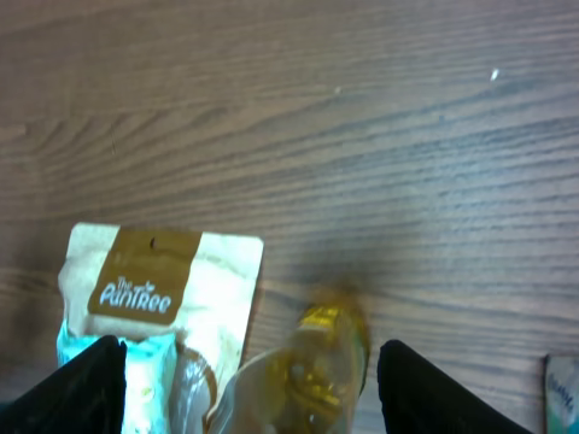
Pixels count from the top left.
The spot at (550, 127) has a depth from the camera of 8.7 inches.
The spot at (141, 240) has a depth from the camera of 10.8 inches.
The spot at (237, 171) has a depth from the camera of 10.4 inches.
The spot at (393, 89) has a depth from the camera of 9.6 inches.
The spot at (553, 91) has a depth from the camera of 8.8 inches.
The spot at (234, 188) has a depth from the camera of 10.4 inches.
